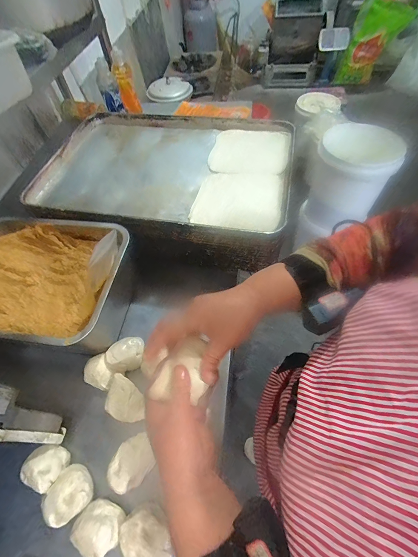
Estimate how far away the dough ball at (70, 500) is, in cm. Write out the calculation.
Opposite edges: (89, 471), (44, 522)
Real span ~ 11.0 cm
Span in the image = sqrt((89 - 44)**2 + (522 - 471)**2) = 68 px
Focal length ~ 270 px
Distance = focal length * real span / span in the image = 270 * 11.0 / 68 = 43.7 cm
